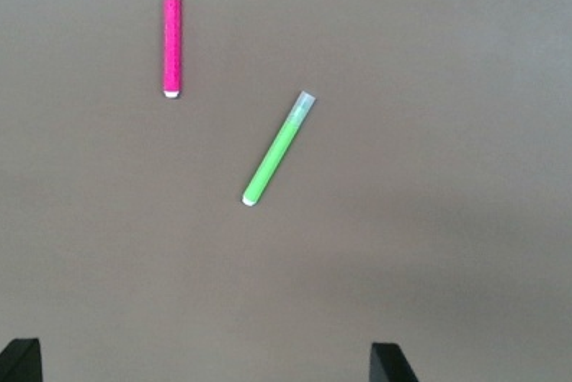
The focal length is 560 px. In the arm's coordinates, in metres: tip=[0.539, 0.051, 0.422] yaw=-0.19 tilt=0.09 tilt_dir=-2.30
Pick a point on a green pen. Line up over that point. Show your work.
Green pen: at (281, 143)
Spot straight below the gripper: (251, 133)
Gap right in the image ≈ 0.030 m
Gap up in the image ≈ -0.009 m
Image right, in the arm's axes = (cos(yaw), sin(yaw)) = (cos(-0.19), sin(-0.19)) = (0.982, -0.189)
Image up, in the arm's axes = (-sin(yaw), cos(yaw)) = (0.189, 0.982)
Move = gap right × image right + gap up × image up = 0.030 × (0.982, -0.189) + (-0.009) × (0.189, 0.982) = (0.028, -0.015) m
Goal = tip + move = (0.539, 0.051) + (0.028, -0.015) = (0.567, 0.036) m
Distance to move = √(0.028² + (-0.015)²) = 0.032 m
Already lined up (within 0.02 m)? 0.032 ≥ 0.02, so no
